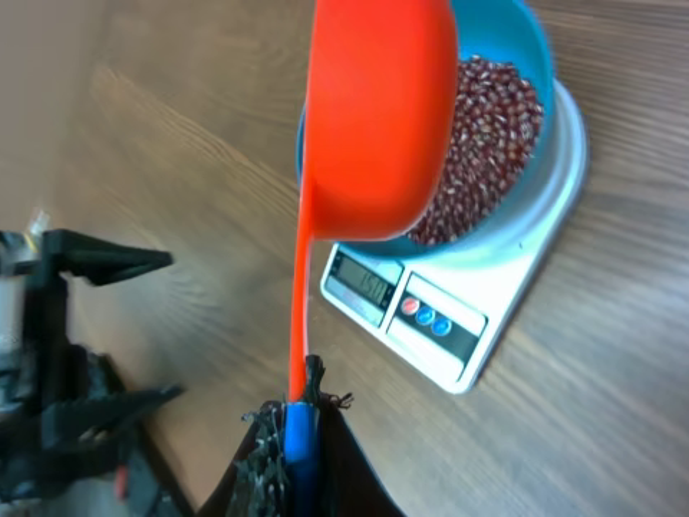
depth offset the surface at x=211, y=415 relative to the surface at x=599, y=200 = 20.7 centimeters
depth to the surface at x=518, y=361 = 31.6 centimeters
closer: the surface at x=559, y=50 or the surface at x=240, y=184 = The surface at x=559, y=50
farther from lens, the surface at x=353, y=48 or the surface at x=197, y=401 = The surface at x=197, y=401
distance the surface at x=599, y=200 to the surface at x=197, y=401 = 44.4 centimeters
